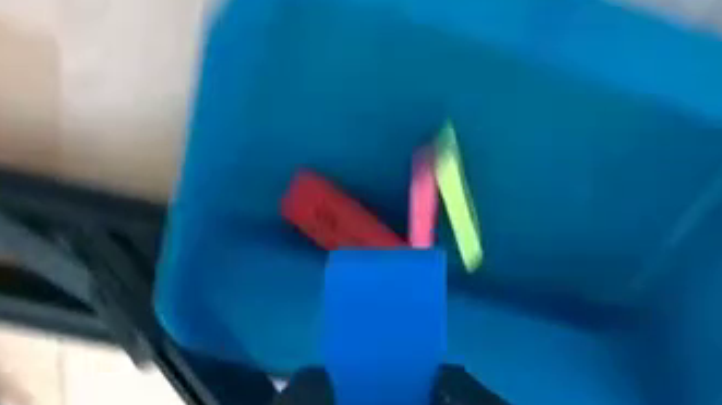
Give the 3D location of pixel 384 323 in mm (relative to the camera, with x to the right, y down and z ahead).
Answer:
(3, 17, 97)

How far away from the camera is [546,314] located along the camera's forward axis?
29.2 centimetres

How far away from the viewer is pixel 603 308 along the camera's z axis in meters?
0.295

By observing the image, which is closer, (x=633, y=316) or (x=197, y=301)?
(x=197, y=301)

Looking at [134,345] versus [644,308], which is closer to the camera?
[134,345]

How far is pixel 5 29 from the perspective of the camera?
0.755ft

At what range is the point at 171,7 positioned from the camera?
0.740ft

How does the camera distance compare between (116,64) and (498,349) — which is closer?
(116,64)

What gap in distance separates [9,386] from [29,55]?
19.2cm

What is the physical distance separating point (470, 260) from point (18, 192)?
17.0cm

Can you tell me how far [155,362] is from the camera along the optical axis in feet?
0.747

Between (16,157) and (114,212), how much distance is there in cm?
4.5

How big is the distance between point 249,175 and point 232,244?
2.7 cm

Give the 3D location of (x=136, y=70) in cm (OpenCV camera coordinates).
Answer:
(-7.6, -4.4, 24.0)

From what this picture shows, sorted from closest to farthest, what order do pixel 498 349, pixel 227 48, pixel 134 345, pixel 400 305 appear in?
1. pixel 400 305
2. pixel 227 48
3. pixel 134 345
4. pixel 498 349

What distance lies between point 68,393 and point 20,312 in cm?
8.4

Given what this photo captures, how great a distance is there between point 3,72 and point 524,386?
0.216 m

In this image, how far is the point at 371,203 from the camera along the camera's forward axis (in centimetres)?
27.0

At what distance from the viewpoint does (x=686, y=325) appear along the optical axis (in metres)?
0.267

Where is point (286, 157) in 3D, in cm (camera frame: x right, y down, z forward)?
(-2.7, -1.6, 25.8)

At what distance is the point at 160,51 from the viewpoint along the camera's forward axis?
0.235 metres

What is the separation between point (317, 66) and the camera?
237mm

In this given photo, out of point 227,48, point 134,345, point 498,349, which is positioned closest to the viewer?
point 227,48
